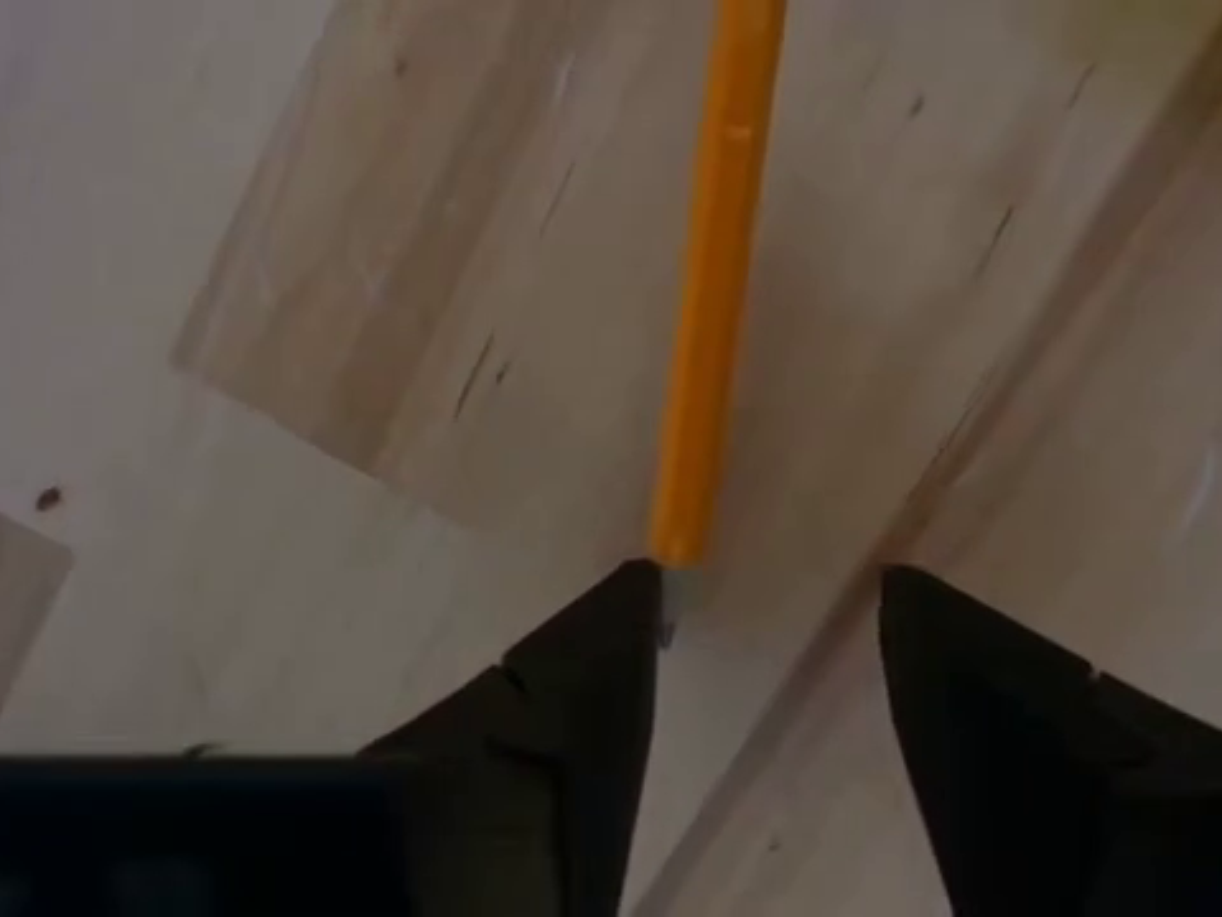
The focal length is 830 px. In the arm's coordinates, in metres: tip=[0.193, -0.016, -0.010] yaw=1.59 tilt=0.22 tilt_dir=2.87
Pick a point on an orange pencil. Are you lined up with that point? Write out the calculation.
Orange pencil: pixel (744, 54)
Spot straight below the gripper: (779, 601)
Offset right in the picture ≈ -0.007 m
Offset up in the picture ≈ 0.067 m
Picture right, in the arm's axes = (cos(yaw), sin(yaw)) = (cos(1.59), sin(1.59)) = (-0.019, 1.000)
Picture up, in the arm's axes = (-sin(yaw), cos(yaw)) = (-1.000, -0.019)
Move = offset right × picture right + offset up × picture up = -0.007 × (-0.019, 1.000) + 0.067 × (-1.000, -0.019) = (-0.067, -0.008) m
Goal = tip + move = (0.193, -0.016) + (-0.067, -0.008) = (0.126, -0.024) m
Distance to move = √((-0.067)² + (-0.008)²) = 0.067 m
Lined up (within 0.02 m)? 0.067 ≥ 0.02, so no
